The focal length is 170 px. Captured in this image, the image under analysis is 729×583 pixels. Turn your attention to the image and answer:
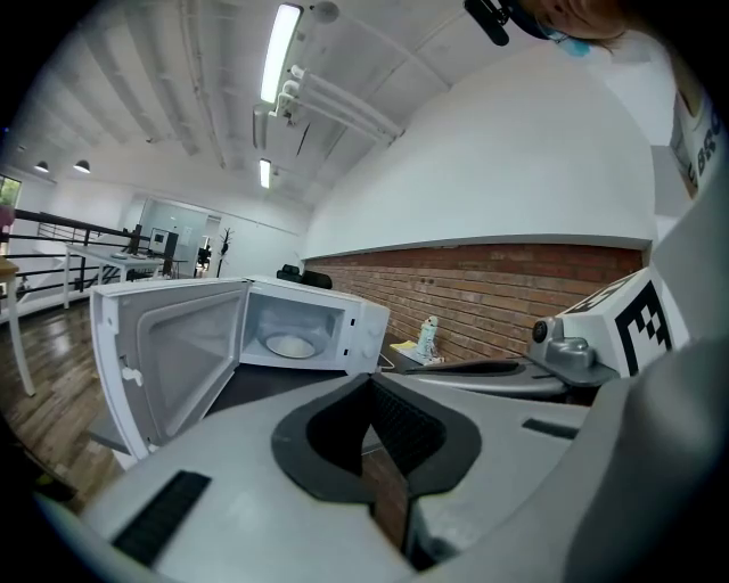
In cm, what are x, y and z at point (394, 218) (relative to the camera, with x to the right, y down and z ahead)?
(23.7, -58.0, 134.0)

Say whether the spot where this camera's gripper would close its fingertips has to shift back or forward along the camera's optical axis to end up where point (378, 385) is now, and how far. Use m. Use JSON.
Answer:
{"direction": "back", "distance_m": 0.019}

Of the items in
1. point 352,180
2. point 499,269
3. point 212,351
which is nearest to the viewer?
point 212,351

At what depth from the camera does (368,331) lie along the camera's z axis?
1.756 ft

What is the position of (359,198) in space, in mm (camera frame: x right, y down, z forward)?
(-79, -1152, 2050)

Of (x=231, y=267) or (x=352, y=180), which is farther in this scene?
(x=231, y=267)

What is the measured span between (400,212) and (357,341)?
1.120 m

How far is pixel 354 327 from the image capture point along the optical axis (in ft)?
1.789

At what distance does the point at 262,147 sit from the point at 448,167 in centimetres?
290.6

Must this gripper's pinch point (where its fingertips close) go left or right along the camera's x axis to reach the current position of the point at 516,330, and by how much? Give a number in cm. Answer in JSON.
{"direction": "right", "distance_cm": 66.9}

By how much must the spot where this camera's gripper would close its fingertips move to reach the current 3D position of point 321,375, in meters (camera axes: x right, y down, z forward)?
(-0.147, 0.221, 0.397)

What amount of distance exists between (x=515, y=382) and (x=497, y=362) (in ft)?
0.167

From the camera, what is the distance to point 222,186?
3321mm

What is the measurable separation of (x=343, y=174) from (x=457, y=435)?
12.311 ft

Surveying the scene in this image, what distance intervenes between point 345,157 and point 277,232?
282.2 cm

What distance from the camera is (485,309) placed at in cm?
76.5

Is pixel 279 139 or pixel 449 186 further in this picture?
pixel 279 139

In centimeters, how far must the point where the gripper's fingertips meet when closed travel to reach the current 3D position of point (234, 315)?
40.0

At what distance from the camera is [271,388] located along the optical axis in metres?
0.369

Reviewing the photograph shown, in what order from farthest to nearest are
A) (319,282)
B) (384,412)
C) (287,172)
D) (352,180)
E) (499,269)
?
(287,172) > (352,180) > (319,282) > (499,269) > (384,412)

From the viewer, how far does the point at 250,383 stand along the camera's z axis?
1.168 ft

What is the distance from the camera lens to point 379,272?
1.601m

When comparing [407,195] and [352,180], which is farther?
[352,180]

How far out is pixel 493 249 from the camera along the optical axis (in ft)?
2.534

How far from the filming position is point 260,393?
1.111ft

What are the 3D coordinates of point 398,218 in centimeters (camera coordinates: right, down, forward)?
(25.8, -56.5, 130.1)

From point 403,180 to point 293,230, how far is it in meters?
4.023
